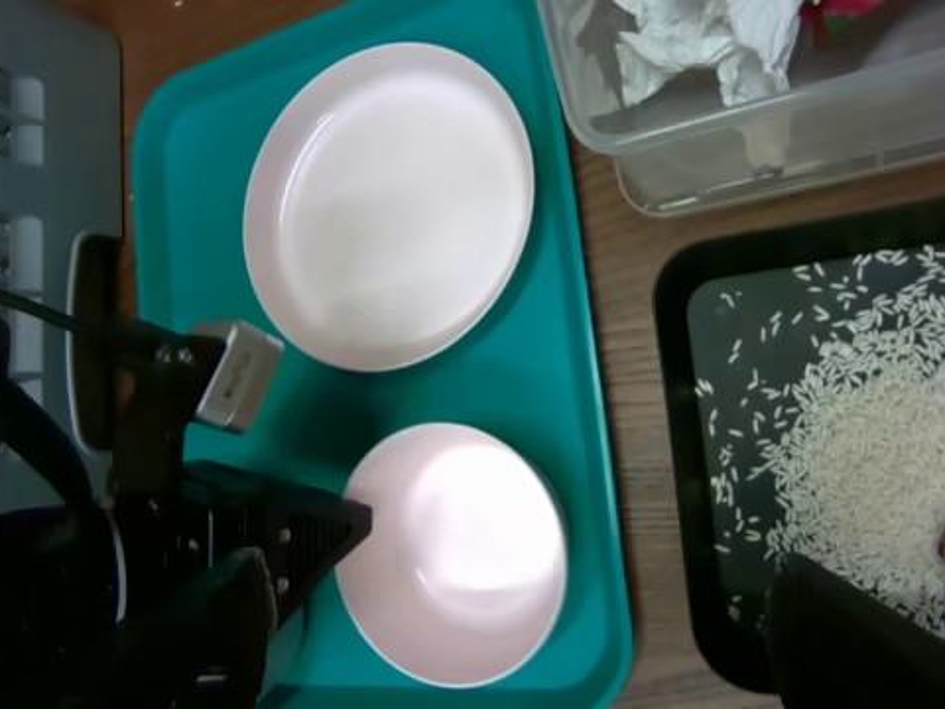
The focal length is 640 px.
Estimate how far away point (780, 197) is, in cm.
30.1
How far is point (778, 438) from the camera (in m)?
0.292
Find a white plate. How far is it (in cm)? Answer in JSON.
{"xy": [392, 176], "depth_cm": 37.2}
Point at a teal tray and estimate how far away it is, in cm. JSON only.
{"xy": [510, 385], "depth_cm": 34.1}
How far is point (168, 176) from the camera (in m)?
0.444
